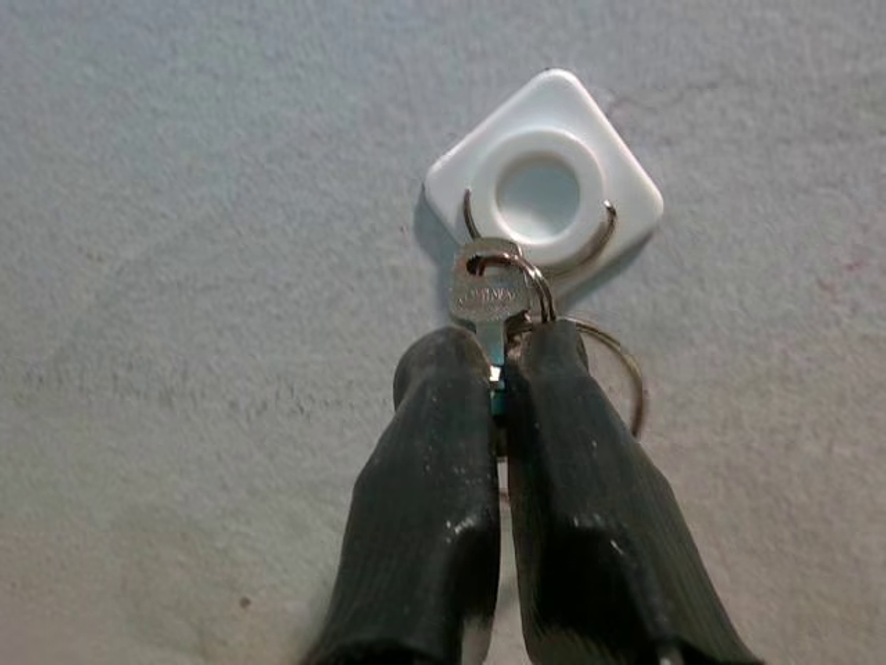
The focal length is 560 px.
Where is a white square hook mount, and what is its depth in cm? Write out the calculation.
Pixel: (543, 165)
Edge pixels: (486, 120), (602, 268)
Size in the image = √((602 - 486)² + (268 - 120)²) = 188 px
Physical size ≈ 4.0 cm
Depth = focal length × physical size / size in the image = 560 × 4.0 / 188 = 11.9 cm
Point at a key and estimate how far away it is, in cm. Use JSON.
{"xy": [485, 301], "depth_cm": 11.6}
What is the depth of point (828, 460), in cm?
12.1
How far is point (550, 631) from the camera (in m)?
0.07
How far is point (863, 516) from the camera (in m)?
0.12
